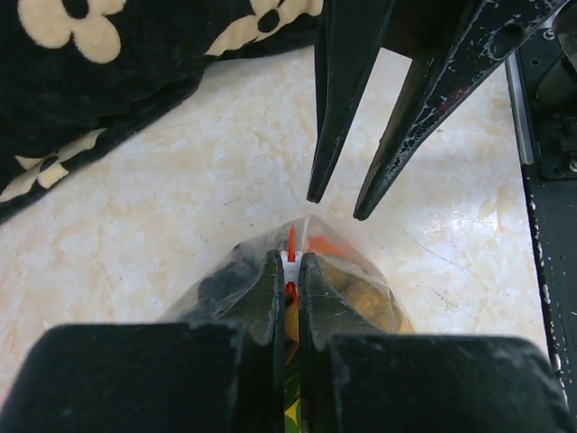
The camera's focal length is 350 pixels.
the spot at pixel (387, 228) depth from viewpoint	39.2 cm.
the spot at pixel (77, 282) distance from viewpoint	41.4 cm.
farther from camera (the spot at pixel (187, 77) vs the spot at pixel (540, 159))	The spot at pixel (187, 77).
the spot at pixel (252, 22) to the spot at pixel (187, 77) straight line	11.4 cm.
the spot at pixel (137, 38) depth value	35.7 cm.
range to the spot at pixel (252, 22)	40.1 cm.
